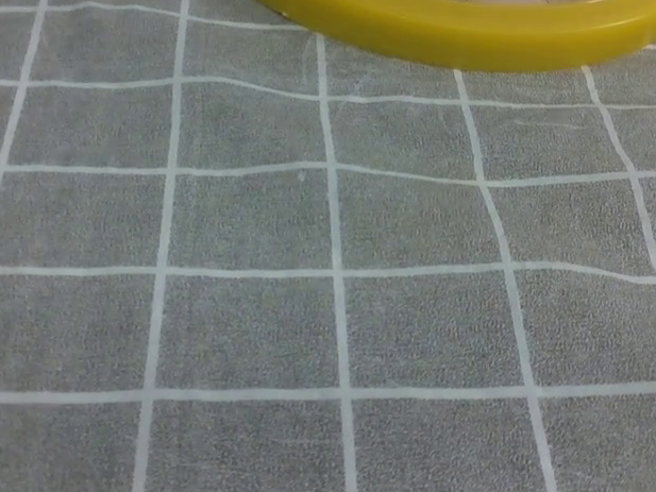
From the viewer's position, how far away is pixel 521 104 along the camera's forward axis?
32.8 centimetres

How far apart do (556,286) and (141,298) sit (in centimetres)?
11.6

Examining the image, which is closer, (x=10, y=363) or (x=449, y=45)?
(x=10, y=363)

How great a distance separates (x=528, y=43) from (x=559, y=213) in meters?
0.072

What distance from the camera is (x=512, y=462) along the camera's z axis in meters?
0.235

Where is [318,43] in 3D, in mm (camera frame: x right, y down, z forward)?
(-3, -72, 339)

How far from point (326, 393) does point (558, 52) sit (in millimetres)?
164

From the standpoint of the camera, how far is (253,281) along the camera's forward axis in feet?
0.871

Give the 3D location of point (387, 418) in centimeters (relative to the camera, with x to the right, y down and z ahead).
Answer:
(1.5, 4.3, 24.0)

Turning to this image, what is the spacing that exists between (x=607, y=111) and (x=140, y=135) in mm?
158

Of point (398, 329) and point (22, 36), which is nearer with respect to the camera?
point (398, 329)

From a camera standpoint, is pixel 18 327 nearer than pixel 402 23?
Yes

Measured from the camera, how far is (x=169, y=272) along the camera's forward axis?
0.265 meters

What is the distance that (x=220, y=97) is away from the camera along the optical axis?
0.314 metres

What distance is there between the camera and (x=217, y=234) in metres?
0.276

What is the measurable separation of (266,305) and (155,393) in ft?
0.126

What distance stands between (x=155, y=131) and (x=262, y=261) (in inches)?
2.45

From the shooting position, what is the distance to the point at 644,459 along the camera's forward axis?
0.239 m

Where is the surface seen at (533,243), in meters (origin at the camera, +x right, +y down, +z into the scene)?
(0.061, -0.001, 0.283)

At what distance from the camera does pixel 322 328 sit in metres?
0.257

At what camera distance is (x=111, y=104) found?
1.010 feet
